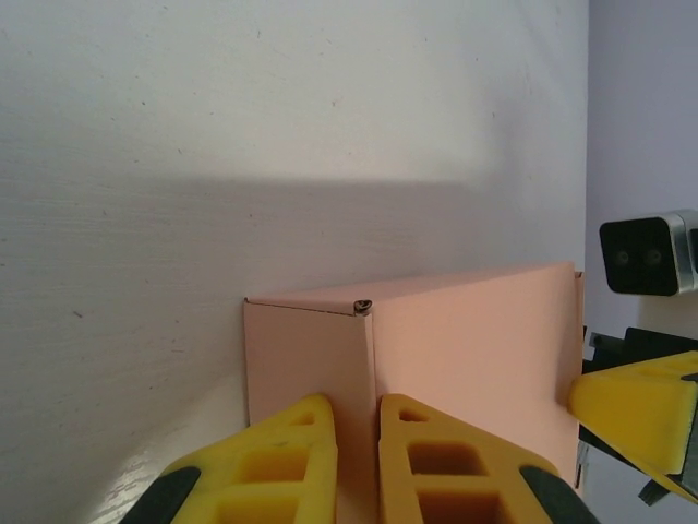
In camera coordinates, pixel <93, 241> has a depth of 7.8 centimetres.
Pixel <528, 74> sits 33.5 centimetres from the camera.
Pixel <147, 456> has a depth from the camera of 8.7 centimetres.
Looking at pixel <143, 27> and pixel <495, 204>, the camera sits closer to pixel <143, 27>.
